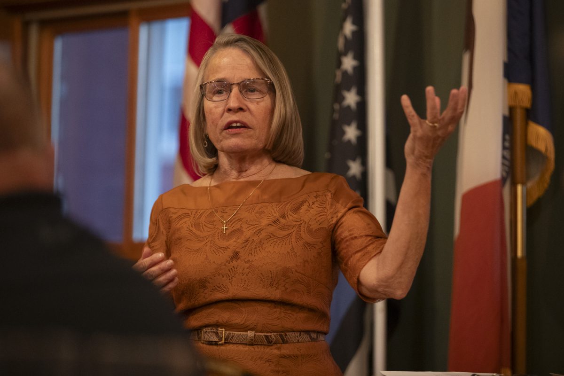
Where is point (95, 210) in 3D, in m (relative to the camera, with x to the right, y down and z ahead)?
(-1.17, 0.14, 7.80)

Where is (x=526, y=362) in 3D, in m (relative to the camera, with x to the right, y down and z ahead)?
(1.04, 0.74, 5.30)

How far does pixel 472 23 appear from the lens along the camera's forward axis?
503cm

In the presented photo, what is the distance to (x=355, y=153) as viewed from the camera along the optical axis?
5.42 meters

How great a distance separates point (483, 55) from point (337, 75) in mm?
846

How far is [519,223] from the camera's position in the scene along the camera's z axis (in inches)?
196

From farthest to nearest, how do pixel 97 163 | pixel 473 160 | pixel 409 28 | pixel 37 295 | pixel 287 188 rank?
pixel 97 163, pixel 409 28, pixel 473 160, pixel 287 188, pixel 37 295

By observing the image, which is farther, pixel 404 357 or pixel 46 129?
pixel 404 357

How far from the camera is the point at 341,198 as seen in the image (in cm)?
376

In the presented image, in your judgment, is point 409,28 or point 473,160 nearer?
point 473,160

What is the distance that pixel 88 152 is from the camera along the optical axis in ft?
26.1

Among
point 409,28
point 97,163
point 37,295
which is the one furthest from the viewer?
point 97,163

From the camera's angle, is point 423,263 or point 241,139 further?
point 423,263

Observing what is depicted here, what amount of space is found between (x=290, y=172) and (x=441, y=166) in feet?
5.87

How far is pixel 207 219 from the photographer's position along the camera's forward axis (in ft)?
12.7

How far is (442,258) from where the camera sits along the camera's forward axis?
5.62m

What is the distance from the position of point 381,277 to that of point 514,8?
2.28 m

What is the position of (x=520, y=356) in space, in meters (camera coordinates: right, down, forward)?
(0.93, 0.66, 4.86)

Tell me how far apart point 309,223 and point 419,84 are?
2.33m

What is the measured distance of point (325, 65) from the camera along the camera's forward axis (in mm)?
6230

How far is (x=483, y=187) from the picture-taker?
16.0 feet

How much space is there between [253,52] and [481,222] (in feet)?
4.44

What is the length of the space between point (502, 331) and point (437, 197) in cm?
96
